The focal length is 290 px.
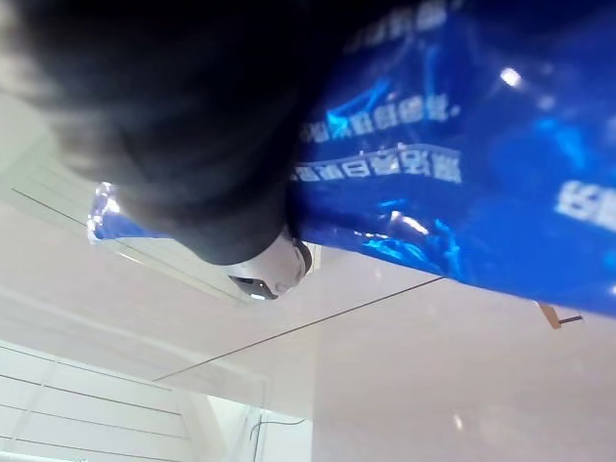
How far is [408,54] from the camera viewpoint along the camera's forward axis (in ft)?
0.286

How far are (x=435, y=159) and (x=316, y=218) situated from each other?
5.2cm

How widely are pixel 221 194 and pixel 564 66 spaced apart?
0.121 meters

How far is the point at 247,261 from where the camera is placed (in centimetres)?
11.9

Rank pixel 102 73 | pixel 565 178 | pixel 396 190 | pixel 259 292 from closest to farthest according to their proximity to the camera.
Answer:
1. pixel 102 73
2. pixel 565 178
3. pixel 396 190
4. pixel 259 292

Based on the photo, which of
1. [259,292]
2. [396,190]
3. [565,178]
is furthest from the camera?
[259,292]

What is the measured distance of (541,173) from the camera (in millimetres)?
86

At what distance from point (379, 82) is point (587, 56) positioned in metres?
0.049

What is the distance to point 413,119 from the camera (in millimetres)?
87

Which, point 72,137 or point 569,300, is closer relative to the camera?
point 72,137

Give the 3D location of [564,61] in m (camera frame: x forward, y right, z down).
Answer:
(0.100, 0.085, -0.056)

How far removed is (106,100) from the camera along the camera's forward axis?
0.060m

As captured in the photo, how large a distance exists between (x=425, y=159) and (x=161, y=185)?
0.081 m

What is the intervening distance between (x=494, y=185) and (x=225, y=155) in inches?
3.23

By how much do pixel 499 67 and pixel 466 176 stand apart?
3.1cm

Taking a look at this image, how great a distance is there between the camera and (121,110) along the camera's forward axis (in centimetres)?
6.1

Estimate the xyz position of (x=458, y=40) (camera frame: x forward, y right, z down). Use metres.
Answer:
(0.080, 0.039, -0.050)

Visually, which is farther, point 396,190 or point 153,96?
point 396,190

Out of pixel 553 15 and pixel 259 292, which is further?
pixel 259 292

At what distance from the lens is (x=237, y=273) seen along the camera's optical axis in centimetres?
11.7

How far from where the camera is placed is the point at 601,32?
0.064 metres

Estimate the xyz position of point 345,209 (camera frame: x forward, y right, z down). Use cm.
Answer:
(12.6, 1.6, -0.9)

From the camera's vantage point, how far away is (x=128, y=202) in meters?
0.084
